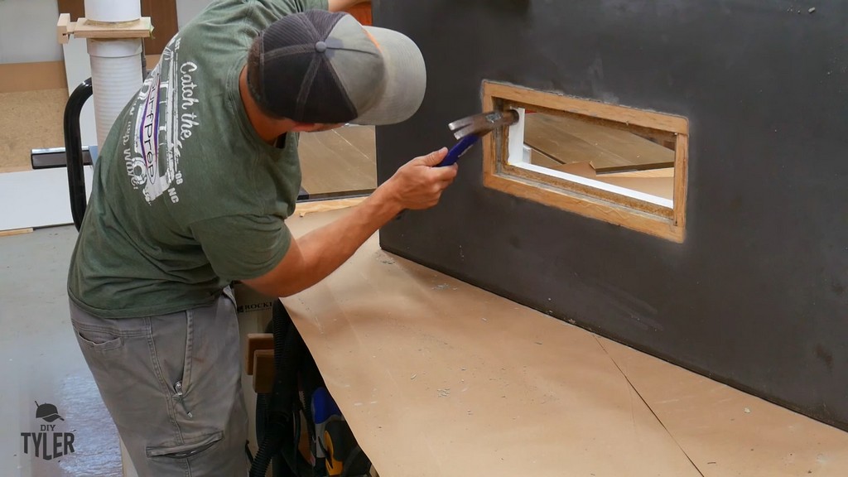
Depth estimate for the white pipe at pixel (113,79), please. (in m) Round it. Just the number.
3.1
How far off is the surface at (816,302) from whoever took this picture? (in m) Round it. Just the number.
2.4
Which lies at the greater depth: the gray and black trucker cap at pixel (339,71) or the wooden block at pixel (113,29)?
wooden block
What is the distance between the surface at (380,294) and the wooden block at pixel (113,29), measured point to point? (in m) Round it. Just the number.
0.9
